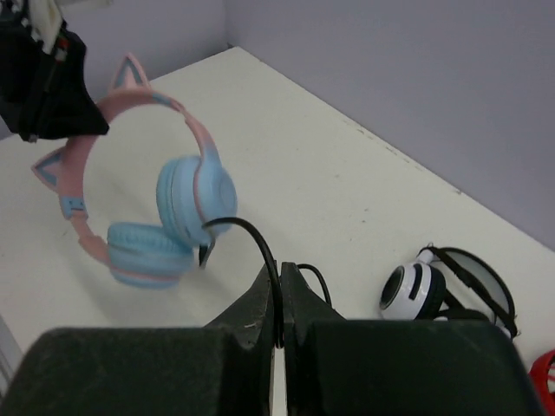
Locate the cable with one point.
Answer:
[260,240]

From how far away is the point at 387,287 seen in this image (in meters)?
0.476

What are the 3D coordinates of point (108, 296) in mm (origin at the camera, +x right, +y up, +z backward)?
(-237, -118, -464)

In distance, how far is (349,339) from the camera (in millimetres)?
33

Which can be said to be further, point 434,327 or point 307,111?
point 307,111

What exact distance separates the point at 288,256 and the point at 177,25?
1.986 feet

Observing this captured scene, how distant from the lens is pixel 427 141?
0.647 m

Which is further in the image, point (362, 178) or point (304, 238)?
point (362, 178)

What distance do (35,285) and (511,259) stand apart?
2.400ft

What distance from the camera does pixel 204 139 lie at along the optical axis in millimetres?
331

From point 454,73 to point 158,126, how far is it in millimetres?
541

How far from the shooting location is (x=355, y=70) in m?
0.674

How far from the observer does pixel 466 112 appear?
566mm

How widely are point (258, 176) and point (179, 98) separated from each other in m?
0.274

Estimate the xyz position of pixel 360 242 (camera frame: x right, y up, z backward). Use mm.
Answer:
(128, -52, -558)

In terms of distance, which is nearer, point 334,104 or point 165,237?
point 165,237

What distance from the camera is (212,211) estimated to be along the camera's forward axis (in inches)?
12.44

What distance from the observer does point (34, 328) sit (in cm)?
43.0
